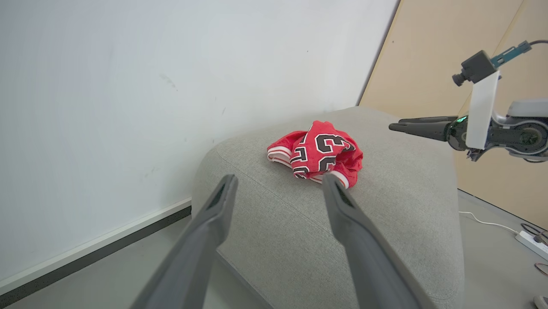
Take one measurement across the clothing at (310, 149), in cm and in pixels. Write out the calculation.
Actual size ≈ 18.0 cm
Endpoints: (277, 141), (361, 161)
Size in the image = √((361 - 277)² + (161 - 141)²) = 86 px
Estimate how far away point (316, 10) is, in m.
0.730
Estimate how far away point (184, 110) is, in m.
0.527
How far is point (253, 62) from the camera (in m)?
0.627
